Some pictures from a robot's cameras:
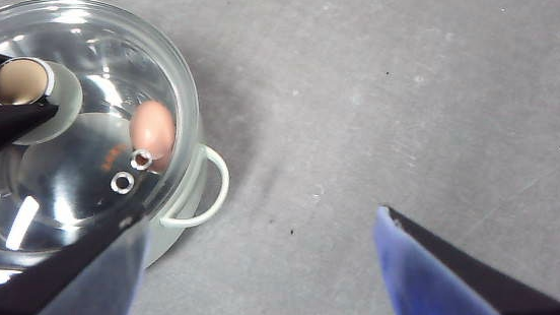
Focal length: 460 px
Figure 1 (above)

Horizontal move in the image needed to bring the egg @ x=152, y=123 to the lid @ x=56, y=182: left.
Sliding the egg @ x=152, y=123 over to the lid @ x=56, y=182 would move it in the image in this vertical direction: down.
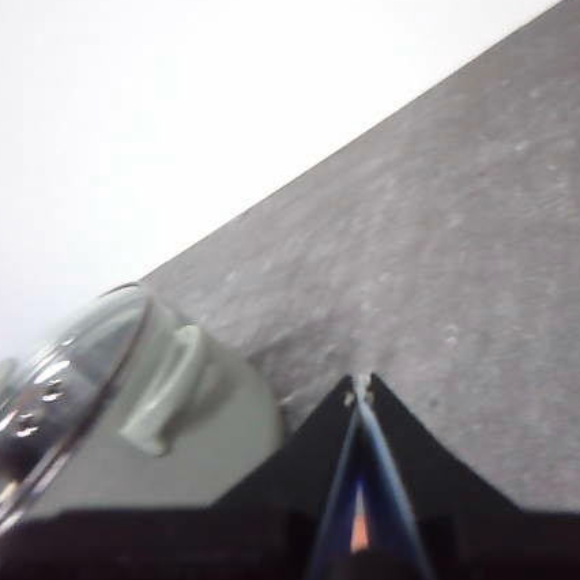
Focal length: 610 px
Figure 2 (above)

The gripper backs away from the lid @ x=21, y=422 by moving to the right.
